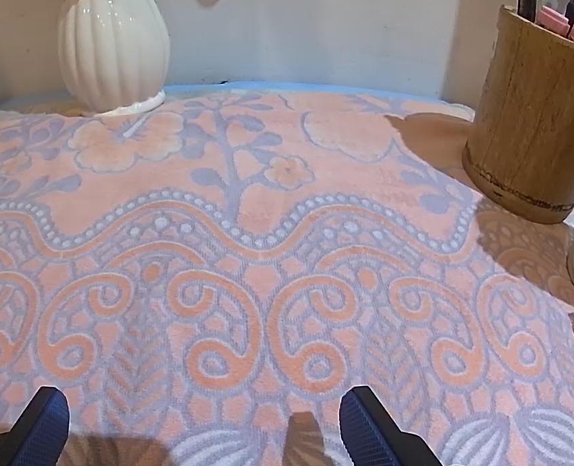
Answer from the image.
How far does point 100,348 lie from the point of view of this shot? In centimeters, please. 14.6cm or so.
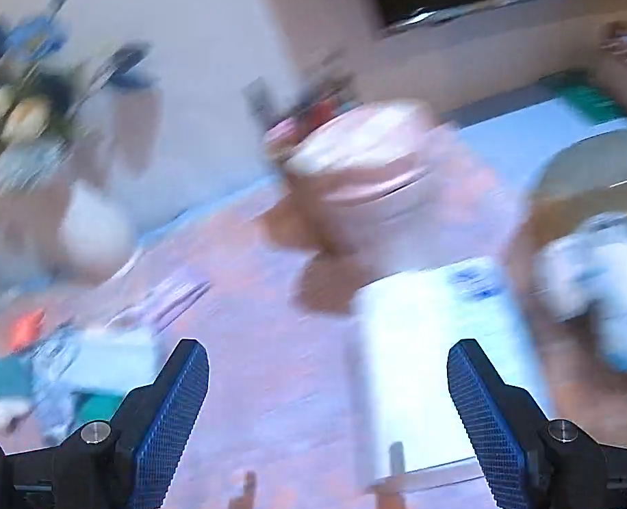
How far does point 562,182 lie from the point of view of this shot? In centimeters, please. 27.8cm or so.
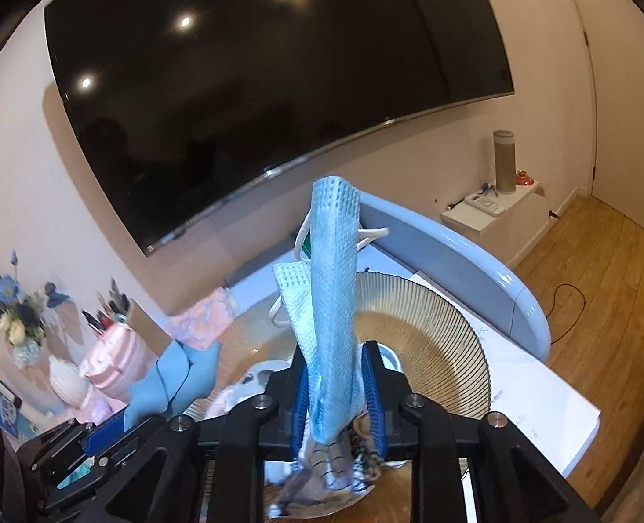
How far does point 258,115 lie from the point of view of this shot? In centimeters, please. 34.0cm or so.
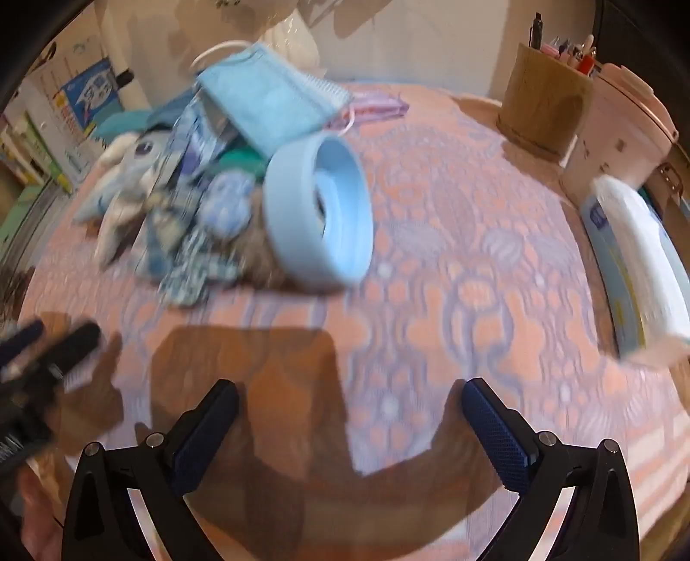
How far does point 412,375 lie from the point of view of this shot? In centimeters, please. 11.1cm or so.
